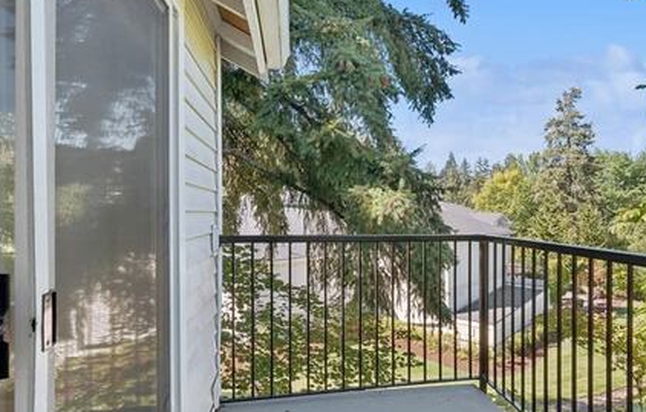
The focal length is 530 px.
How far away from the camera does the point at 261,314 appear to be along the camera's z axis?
6.13m

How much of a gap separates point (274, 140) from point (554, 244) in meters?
4.25

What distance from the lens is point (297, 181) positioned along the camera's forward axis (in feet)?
20.6

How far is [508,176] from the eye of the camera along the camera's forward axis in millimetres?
30025

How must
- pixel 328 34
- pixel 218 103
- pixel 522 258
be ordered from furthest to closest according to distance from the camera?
1. pixel 328 34
2. pixel 218 103
3. pixel 522 258

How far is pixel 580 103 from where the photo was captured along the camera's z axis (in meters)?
23.0

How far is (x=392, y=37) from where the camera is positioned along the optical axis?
6.85m

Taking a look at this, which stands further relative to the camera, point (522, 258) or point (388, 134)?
point (388, 134)

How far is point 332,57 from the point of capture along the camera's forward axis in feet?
18.3

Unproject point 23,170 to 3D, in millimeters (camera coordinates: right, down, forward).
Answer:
(-461, -53, 889)

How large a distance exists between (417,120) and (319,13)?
6.91ft

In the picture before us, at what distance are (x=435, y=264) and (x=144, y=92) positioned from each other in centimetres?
428

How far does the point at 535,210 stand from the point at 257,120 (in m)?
18.7

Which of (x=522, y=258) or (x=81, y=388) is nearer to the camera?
(x=81, y=388)

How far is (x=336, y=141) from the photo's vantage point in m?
5.64

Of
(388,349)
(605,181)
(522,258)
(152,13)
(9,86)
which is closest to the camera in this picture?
(9,86)

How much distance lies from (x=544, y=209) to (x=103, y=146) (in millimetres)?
21394

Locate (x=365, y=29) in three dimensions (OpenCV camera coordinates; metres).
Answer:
(0.49, -1.98, 6.11)

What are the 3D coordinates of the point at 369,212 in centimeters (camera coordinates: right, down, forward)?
(48, 7, 539)

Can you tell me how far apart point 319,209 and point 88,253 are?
5.07 metres

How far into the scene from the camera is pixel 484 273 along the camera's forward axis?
10.6 feet

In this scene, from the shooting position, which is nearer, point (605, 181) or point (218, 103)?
point (218, 103)

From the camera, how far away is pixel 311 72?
19.0 feet
